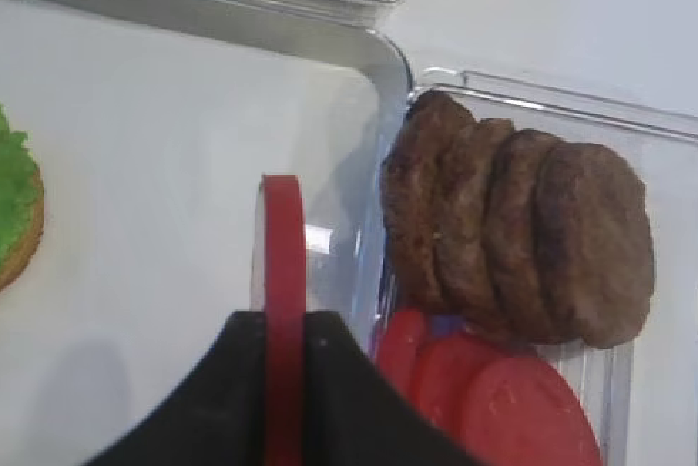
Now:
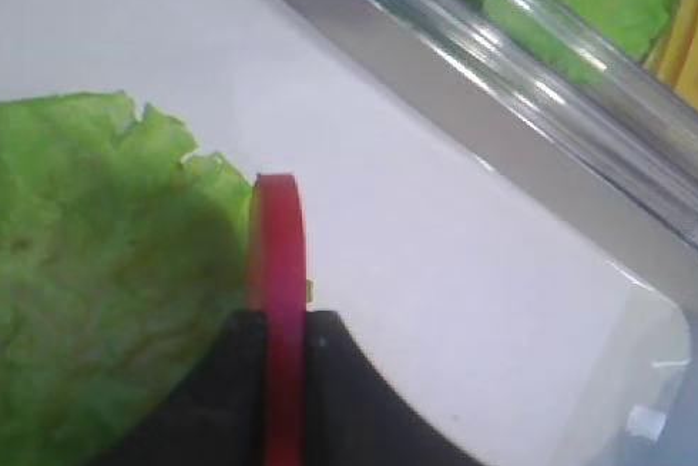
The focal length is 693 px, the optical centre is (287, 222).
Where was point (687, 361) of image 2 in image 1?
[375, 104]
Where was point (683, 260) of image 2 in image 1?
[319, 32]
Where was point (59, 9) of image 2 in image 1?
out of view
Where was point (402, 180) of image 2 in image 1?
[106, 61]
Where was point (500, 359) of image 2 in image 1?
[219, 150]
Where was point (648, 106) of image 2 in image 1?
out of view
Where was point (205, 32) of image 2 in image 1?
out of view
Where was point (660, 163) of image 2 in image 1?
out of view
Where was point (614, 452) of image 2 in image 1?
[333, 183]
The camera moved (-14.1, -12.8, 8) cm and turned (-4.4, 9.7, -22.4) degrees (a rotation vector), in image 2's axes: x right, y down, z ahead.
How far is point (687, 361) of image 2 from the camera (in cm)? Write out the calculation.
Same point in image 1: (375, 104)
Lens distortion: small
With the camera's turn undone = (375, 104) rotated by (4.4, -9.7, 22.4) degrees = (309, 72)
Shift in x = 309 - 687 = -378 px
Pixels from centre = 309 - 287 = 22 px
Depth = (focal length · move right - pixels from centre · move ahead) / shift = (693 · (-14.1) - 22 · 8) / (-378) = (-9771.3 - 176) / (-378) = -9947.3 / (-378) = 26.3 cm
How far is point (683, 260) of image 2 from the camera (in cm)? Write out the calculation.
Same point in image 1: (319, 32)
Lens distortion: small
With the camera's turn undone = (319, 32) rotated by (4.4, -9.7, 22.4) degrees = (286, -20)
Shift in x = 286 - 683 = -397 px
Pixels from centre = 286 - 287 = -1 px
Depth = (focal length · move right - pixels from centre · move ahead) / shift = (693 · (-14.1) - (-1) · 8) / (-397) = (-9771.3 - (-8)) / (-397) = -9763.3 / (-397) = 24.6 cm
